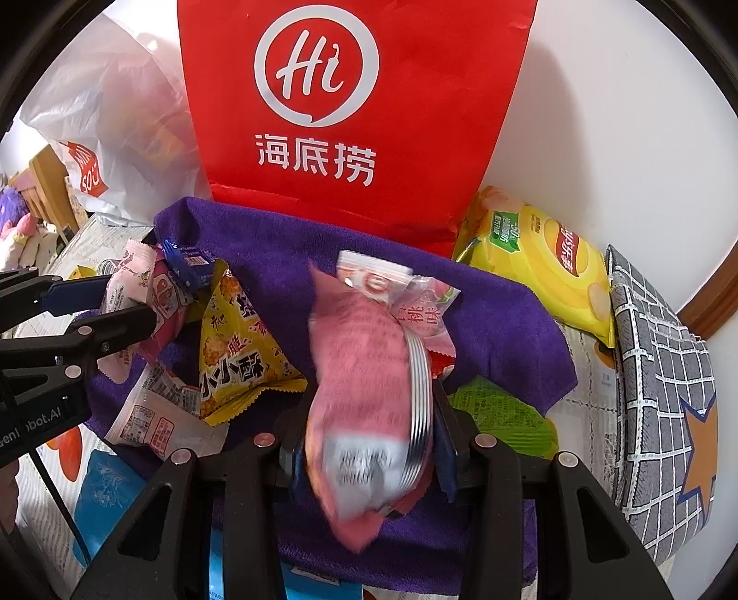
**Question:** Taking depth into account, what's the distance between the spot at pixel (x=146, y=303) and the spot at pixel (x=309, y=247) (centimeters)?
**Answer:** About 13.4 cm apart.

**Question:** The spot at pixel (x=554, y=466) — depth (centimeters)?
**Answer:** The camera is 6.1 cm from the spot at pixel (x=554, y=466).

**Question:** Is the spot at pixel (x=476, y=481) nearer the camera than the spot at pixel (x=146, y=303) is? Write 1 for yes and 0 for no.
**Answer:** 1

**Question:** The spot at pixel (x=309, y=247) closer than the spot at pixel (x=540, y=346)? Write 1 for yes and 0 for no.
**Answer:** 0

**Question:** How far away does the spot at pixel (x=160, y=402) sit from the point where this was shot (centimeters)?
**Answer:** About 12.5 cm.

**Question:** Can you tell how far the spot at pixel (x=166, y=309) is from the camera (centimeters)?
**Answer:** The spot at pixel (x=166, y=309) sits about 14.7 cm away.

